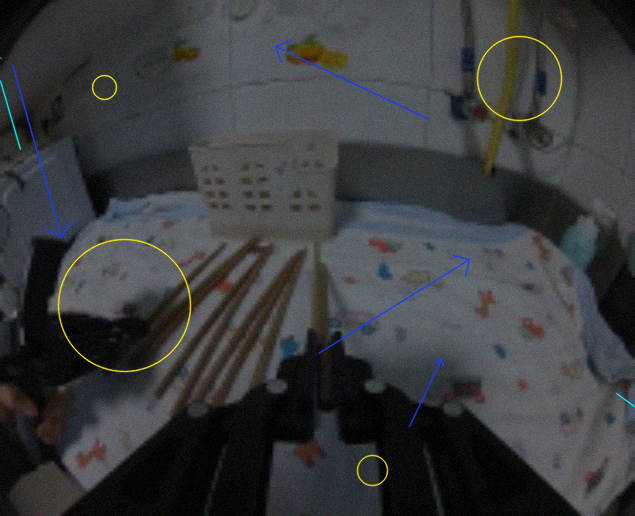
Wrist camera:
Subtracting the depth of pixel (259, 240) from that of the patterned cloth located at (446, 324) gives -121mm.
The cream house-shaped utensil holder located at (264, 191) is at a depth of 310mm.
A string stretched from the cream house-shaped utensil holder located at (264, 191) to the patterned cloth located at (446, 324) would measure 262mm.
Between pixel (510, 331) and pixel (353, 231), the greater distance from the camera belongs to pixel (353, 231).
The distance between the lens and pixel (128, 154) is 450mm.
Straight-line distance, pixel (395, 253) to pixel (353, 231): 77mm.
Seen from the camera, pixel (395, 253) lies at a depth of 330mm.
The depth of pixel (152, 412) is 159mm.
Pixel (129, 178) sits 460mm from the camera.
